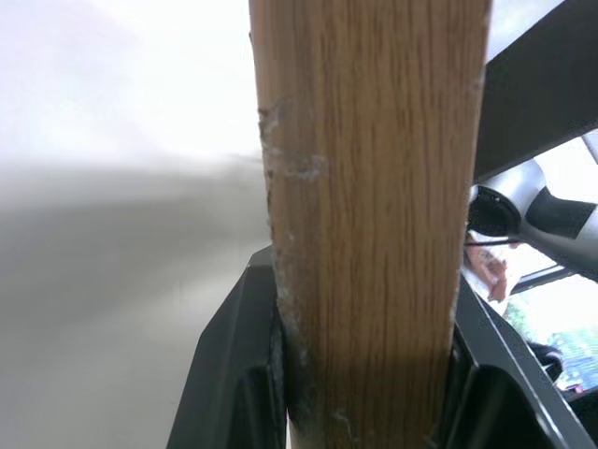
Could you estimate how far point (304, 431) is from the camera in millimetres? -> 65 mm
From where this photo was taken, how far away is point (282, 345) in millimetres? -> 62 mm
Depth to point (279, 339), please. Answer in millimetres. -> 62 mm
